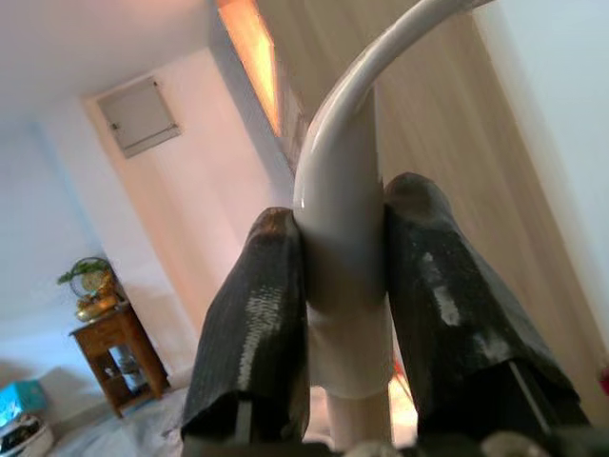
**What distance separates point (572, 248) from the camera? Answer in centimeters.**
Maybe 88.8 centimeters.

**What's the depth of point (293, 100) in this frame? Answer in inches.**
The depth is 38.4 inches.

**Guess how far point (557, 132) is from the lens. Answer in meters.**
Maybe 0.795 meters.

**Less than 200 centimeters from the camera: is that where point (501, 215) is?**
Yes.

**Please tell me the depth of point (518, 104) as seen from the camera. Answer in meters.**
The depth is 0.866 meters.

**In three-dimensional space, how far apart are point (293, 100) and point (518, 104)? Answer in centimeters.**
About 52.5 centimeters, straight-line.

